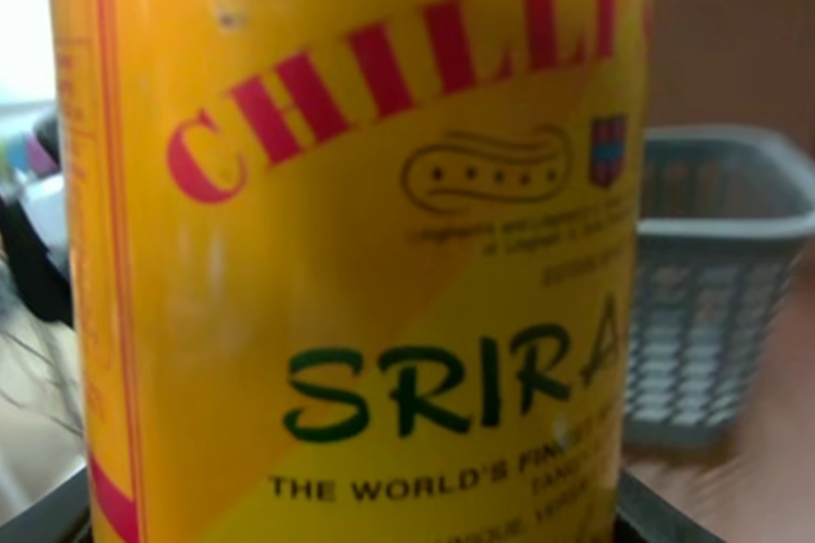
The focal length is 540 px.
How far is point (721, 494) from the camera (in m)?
0.523
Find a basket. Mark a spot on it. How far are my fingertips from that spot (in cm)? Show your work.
Where the fingertips would meet: pixel (357, 440), depth: about 9.5 cm
Basket: pixel (737, 196), depth: about 61.3 cm
Ahead = object depth - fingertip depth = 61.3 - 9.5 = 51.8 cm
Right of the fingertips: about 43.5 cm
Down from the fingertips: about -8.7 cm
Distance = sqrt(ahead^2 + right^2 + down^2) = sqrt(51.8^2 + 43.5^2 + (-8.7)^2) = 68.2 cm
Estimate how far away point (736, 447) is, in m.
0.571
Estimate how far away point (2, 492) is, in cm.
160.6
